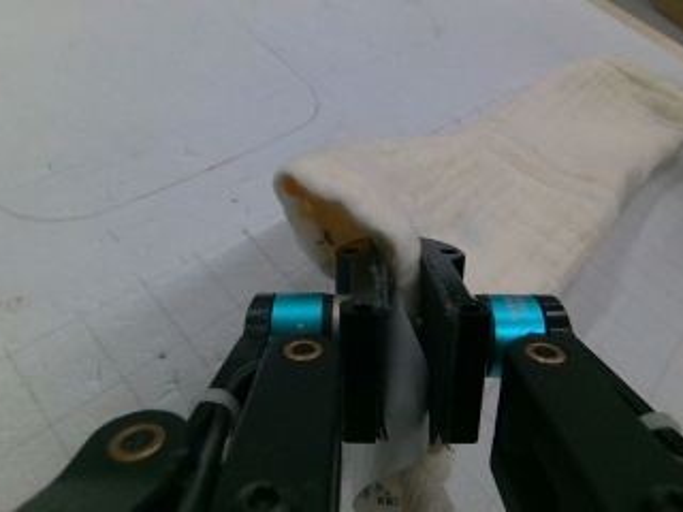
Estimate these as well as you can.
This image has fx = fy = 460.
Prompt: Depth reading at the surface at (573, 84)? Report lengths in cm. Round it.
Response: about 26 centimetres

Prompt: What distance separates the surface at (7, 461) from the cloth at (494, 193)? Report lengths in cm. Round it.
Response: about 18 centimetres

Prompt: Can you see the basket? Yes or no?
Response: no

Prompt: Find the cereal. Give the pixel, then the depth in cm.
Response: not in this picture

